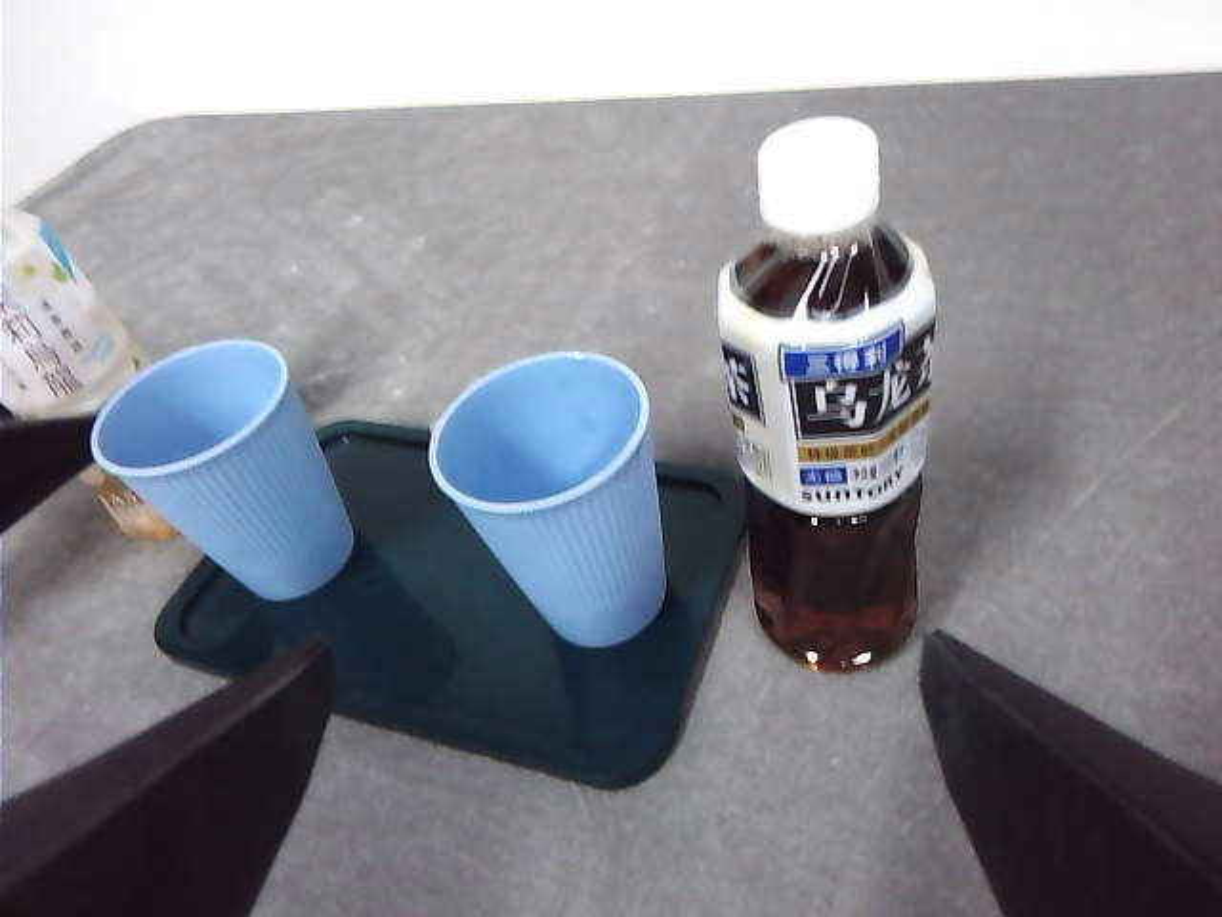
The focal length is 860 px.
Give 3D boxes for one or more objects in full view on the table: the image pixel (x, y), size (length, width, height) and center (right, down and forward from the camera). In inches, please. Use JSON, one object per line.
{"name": "dark tea bottle", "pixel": [825, 325], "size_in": [2.2, 1.6, 8.1], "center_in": [2.7, 0.1, 10.9]}

